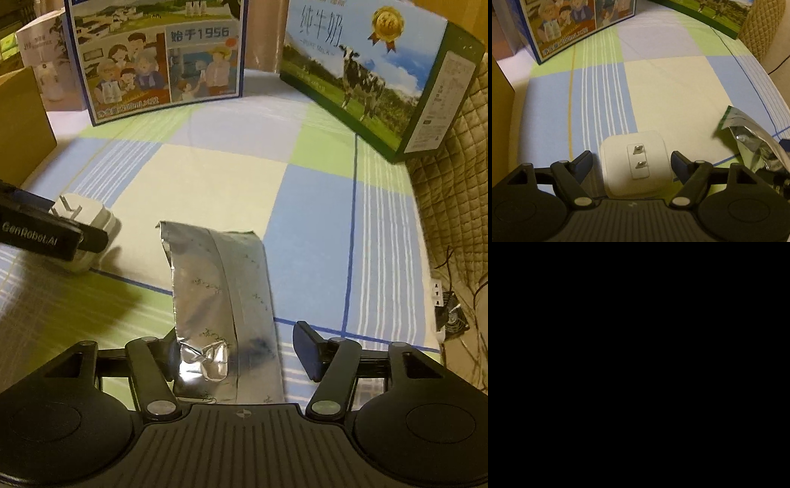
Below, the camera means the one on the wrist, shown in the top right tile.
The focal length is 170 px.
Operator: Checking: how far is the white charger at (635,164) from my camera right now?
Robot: About 5.1 in.
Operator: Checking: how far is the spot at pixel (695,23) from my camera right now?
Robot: About 12.6 in.
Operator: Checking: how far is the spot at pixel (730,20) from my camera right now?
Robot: About 11.1 in.
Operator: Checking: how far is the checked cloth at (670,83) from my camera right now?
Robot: About 8.8 in.
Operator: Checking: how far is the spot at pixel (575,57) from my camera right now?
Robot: About 9.1 in.
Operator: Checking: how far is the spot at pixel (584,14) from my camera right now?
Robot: About 8.4 in.
